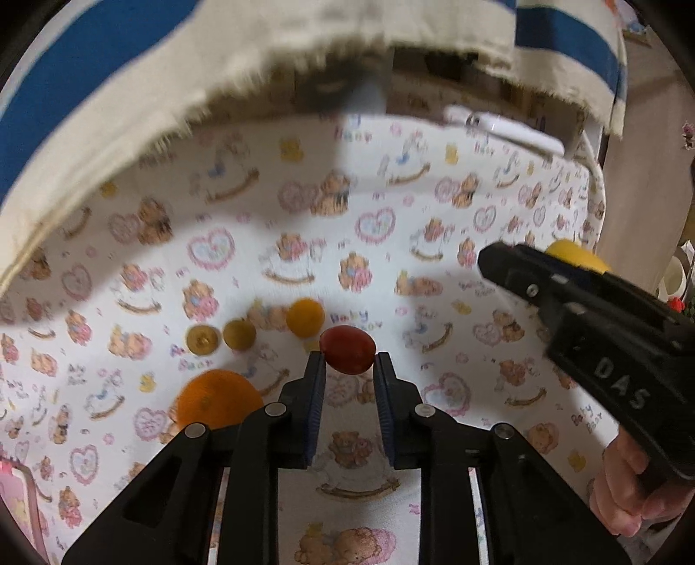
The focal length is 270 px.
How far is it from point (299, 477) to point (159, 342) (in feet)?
0.484

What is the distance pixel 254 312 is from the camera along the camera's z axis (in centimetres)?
20.0

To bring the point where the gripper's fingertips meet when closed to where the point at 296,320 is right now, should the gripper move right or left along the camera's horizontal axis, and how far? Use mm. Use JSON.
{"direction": "left", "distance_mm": 34}

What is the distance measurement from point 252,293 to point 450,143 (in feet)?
0.663

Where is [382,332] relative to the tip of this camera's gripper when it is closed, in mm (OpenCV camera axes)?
(28, -3, 68)

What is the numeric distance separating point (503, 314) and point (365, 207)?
0.156m

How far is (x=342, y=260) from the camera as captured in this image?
220mm

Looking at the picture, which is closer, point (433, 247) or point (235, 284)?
point (235, 284)

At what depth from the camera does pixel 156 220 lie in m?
0.144

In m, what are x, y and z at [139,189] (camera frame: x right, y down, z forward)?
(-0.135, -0.065, 0.126)

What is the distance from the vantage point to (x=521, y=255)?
0.105 metres

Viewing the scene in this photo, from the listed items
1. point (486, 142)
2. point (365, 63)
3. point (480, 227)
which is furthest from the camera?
point (480, 227)

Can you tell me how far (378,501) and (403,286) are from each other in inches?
6.96

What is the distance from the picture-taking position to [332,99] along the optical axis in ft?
0.514

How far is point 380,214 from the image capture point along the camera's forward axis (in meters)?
0.209

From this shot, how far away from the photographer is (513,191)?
0.791ft

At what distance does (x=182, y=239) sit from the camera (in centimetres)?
16.1

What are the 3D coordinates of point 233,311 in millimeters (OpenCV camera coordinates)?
(-88, 17, 196)

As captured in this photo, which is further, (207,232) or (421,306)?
(421,306)

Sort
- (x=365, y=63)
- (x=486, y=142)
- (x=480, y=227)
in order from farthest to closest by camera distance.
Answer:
(x=480, y=227), (x=486, y=142), (x=365, y=63)

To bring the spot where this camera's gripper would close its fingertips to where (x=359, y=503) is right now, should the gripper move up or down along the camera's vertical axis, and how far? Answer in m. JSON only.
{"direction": "down", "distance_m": 0.073}

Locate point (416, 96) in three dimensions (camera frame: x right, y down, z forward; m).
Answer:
(0.085, -0.233, 0.253)

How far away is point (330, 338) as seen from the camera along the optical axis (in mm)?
121

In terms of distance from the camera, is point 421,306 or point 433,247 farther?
point 433,247

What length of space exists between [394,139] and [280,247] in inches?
4.61

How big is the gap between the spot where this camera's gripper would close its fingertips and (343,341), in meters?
0.017
